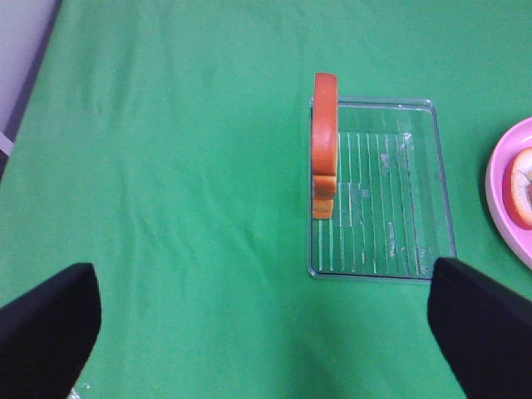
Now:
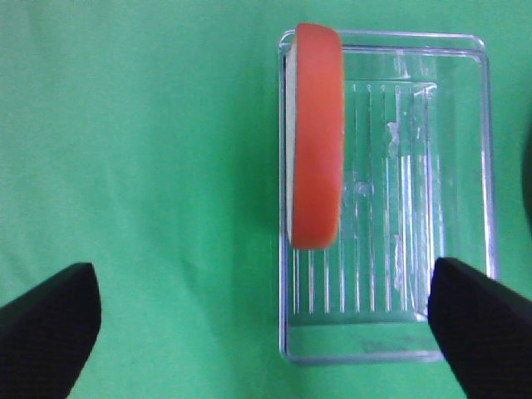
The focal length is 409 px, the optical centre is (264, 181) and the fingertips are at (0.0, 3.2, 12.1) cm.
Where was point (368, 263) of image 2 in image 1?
[371, 240]
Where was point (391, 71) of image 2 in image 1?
[380, 124]
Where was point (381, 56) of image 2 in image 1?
[372, 109]
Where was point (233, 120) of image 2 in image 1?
[281, 153]
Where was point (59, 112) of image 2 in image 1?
[179, 142]
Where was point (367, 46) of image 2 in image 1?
[363, 102]
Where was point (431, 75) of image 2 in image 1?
[406, 126]
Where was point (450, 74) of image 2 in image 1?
[416, 124]
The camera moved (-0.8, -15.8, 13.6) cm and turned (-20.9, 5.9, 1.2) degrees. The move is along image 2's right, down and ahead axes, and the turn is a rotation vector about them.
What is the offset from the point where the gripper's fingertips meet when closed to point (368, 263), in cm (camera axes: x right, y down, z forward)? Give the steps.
Match in image 1: (371, 240)
Lens distortion: small
With the camera's turn undone = (371, 240) rotated by (20.9, -5.9, -1.2) degrees = (327, 87)
Shift in y = 87 - 263 = -176 px
Pixels from centre = 87 - 181 = -94 px
Depth = (focal length × move down - pixels from centre × move ahead) / shift = (409 × (-15.8) - (-94) × 13.6) / (-176) = (-6462.2 - (-1278.4)) / (-176) = -5183.8 / (-176) = 29.5 cm
Right of the camera = (x - centre x) × depth / focal length = (368 - 264) × 29.5 / 409 = 7.5 cm
Down from the camera = (y - centre y) × depth / focal length = (263 - 181) × 29.5 / 409 = 5.9 cm
Offset = (right, down, depth) - fingertips = (7.5, 5.9, 29.5) - (0.0, 3.2, 12.1) = (7.5, 2.7, 17.4) cm
Is that point where the fingertips would close? no
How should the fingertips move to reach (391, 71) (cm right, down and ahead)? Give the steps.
Match in image 1: (380, 124)
Lens distortion: small
With the camera's turn undone = (380, 124) rotated by (20.9, -5.9, -1.2) degrees = (344, -43)
Shift in y = -43 - 71 = -114 px
Pixels from centre = -43 - 181 = -224 px
Depth = (focal length × move down - pixels from centre × move ahead) / shift = (409 × (-15.8) - (-224) × 13.6) / (-114) = (-6462.2 - (-3046.4)) / (-114) = -3415.8 / (-114) = 30.0 cm
Right of the camera ≈ 9.2 cm
Down from the camera ≈ -7.9 cm
Offset = (right, down, depth) - fingertips = (9.2, -7.9, 30.0) - (0.0, 3.2, 12.1) = (9.2, -11.1, 17.9) cm
Is that point where the fingertips would close? no
